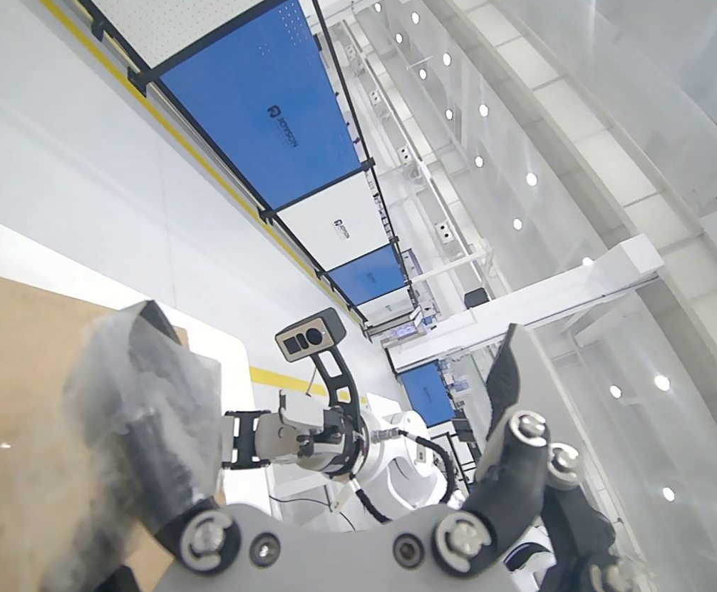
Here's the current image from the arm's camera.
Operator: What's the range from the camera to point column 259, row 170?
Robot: 2.73 metres
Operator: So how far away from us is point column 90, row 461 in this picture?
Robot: 0.07 metres
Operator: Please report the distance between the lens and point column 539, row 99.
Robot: 5.02 metres
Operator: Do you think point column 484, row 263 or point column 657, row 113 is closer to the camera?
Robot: Point column 657, row 113
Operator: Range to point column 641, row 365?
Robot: 5.09 metres
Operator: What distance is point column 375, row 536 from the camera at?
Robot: 0.06 metres
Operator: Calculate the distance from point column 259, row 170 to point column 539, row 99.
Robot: 4.48 metres
